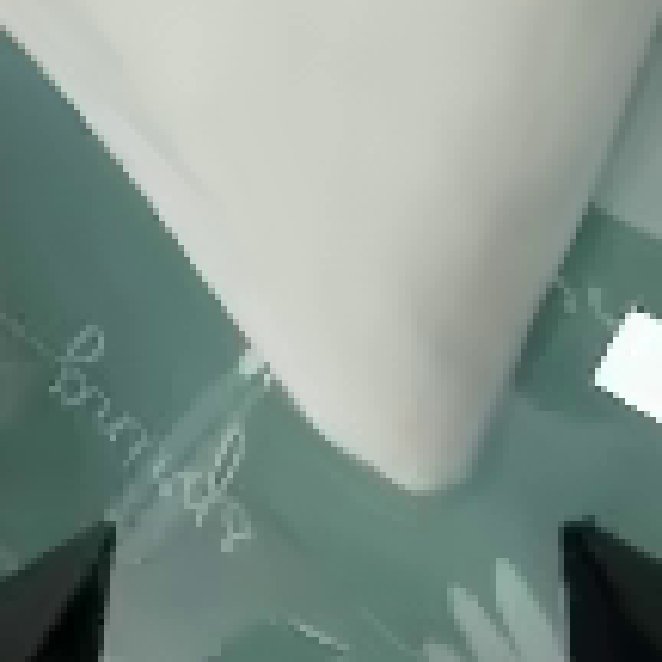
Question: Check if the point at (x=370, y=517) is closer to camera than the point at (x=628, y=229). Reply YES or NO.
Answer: NO

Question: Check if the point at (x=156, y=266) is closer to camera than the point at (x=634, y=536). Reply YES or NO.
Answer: NO

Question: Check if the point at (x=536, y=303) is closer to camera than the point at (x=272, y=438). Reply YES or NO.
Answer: YES

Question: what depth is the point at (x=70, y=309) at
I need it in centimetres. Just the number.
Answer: 41.8

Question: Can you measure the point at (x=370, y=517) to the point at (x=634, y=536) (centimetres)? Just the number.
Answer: 8.4

